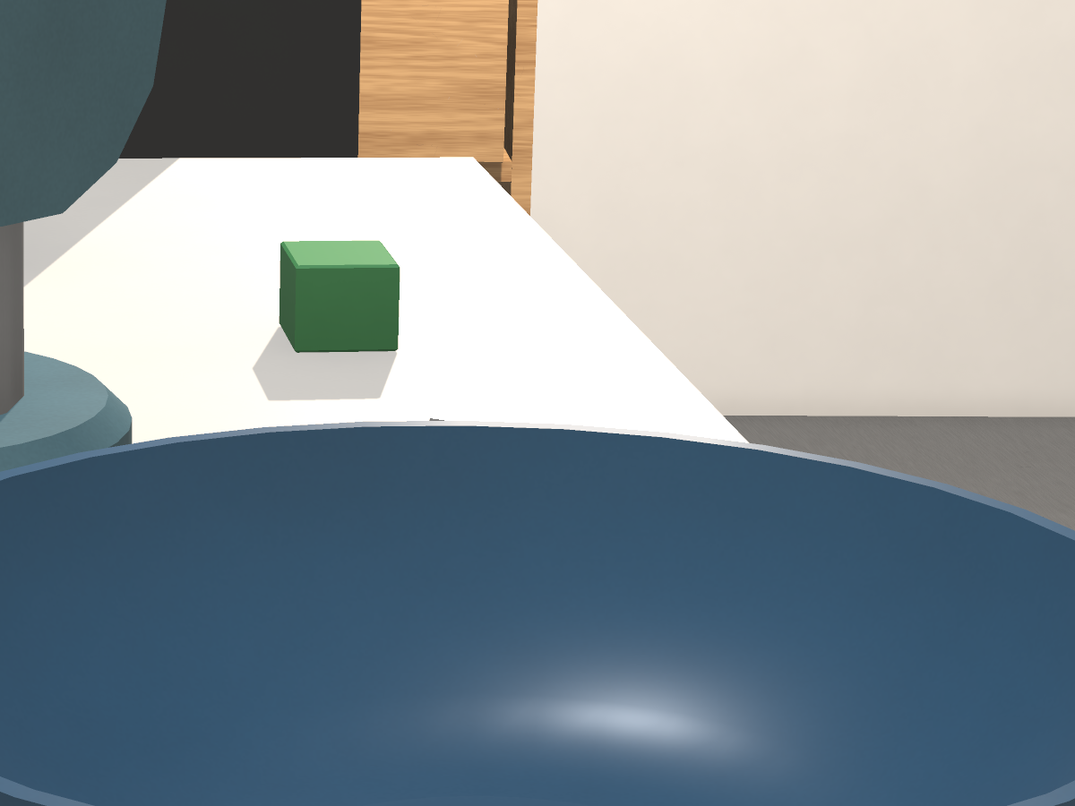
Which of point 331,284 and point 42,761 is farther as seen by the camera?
point 331,284

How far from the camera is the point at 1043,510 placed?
3595 millimetres

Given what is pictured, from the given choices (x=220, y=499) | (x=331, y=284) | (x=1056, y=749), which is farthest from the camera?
(x=331, y=284)

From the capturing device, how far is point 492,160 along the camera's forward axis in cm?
273.3

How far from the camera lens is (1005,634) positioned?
48.5 cm

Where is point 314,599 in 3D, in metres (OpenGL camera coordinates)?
(-0.033, -0.029, -0.515)

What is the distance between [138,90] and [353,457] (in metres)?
0.079

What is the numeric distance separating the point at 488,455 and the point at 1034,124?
341.6cm

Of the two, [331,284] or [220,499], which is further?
[331,284]

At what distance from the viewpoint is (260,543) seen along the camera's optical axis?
1.693 feet

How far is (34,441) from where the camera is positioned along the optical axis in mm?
548

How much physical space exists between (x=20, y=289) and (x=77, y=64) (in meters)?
0.043

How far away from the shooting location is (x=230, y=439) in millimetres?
517

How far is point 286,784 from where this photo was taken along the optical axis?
489mm

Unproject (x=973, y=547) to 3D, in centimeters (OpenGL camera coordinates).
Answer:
(6.3, -2.1, -49.6)

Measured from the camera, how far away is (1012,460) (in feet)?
12.408

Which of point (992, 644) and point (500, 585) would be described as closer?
point (992, 644)

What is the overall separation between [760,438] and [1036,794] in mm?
3386

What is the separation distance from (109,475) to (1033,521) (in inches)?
5.29

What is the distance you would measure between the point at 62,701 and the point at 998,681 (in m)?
0.131

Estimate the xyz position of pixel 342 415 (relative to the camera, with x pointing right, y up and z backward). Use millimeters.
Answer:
(-40, -3, -705)

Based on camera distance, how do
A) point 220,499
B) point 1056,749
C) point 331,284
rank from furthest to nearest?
1. point 331,284
2. point 220,499
3. point 1056,749

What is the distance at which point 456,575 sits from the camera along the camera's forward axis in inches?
20.56
